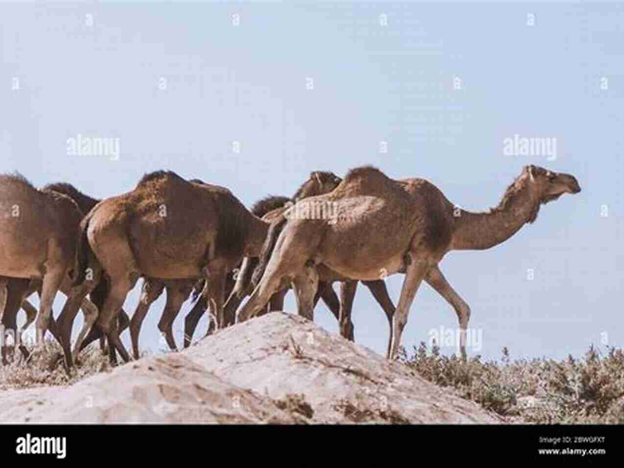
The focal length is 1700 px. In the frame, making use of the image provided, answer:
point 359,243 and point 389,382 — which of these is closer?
point 389,382

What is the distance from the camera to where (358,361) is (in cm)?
1606

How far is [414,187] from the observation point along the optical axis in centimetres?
2220

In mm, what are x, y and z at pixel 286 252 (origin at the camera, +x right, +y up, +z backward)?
(-322, -236, -21250)

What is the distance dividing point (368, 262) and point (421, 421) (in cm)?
705

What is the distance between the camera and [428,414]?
15.1 m

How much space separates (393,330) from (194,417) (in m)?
9.47

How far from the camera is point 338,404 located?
14.7 meters

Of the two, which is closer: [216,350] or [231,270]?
[216,350]

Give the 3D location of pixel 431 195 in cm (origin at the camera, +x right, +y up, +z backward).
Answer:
(157, 50, -2233)

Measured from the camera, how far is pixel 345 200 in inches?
853

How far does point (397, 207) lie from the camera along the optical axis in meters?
21.8

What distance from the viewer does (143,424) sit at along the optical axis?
12632mm

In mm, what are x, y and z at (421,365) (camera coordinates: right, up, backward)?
(1299, -1555, -20157)

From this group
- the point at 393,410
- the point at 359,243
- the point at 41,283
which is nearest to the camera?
the point at 393,410

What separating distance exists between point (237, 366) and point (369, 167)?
21.6 feet

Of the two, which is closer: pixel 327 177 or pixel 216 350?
pixel 216 350

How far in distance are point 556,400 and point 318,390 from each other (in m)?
5.08

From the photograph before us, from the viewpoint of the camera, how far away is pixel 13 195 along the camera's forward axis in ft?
76.7

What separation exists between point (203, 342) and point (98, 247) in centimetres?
559

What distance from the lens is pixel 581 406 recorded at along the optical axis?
1911 cm

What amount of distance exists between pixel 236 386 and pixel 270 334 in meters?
2.81

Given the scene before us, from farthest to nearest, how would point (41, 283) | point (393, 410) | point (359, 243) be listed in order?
point (41, 283) → point (359, 243) → point (393, 410)
